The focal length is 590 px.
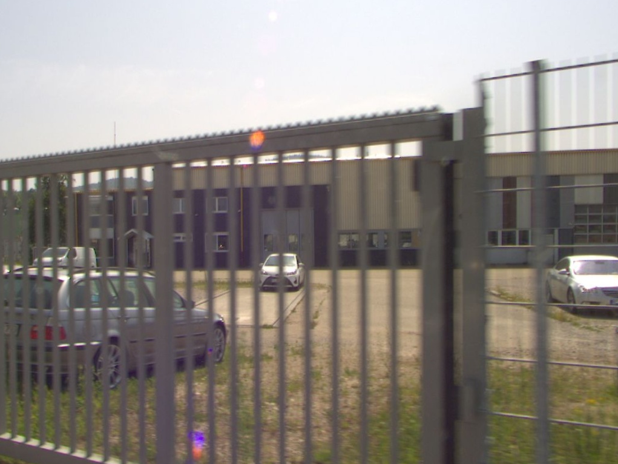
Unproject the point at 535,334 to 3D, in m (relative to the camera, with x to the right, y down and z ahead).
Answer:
(4.82, 2.15, 13.62)

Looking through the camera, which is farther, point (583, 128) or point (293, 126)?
point (293, 126)

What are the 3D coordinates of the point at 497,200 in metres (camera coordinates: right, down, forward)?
(0.68, -0.11, 2.33)

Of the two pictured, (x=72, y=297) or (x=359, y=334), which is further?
(x=359, y=334)

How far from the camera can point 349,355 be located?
10.4 m

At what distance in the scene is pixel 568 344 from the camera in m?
12.3

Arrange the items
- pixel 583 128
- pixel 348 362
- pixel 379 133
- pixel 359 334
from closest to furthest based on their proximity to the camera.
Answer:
pixel 583 128, pixel 379 133, pixel 348 362, pixel 359 334

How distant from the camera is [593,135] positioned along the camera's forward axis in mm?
2166

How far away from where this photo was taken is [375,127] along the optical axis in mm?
2818

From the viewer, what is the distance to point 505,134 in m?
2.26

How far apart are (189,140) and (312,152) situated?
0.74m

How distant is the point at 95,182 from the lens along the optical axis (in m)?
3.60

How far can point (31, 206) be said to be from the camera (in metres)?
3.80

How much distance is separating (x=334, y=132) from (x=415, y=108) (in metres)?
0.40

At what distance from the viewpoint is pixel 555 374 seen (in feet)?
28.7

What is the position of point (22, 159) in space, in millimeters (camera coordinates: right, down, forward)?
(-1914, -471, 3770)

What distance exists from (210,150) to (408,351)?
8.77 m

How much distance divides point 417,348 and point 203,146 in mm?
9144

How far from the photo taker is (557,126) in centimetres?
224

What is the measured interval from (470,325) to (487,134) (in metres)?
0.77

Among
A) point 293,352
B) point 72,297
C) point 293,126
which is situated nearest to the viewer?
point 293,126

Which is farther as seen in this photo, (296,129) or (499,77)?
(296,129)

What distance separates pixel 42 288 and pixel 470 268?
2.66 meters
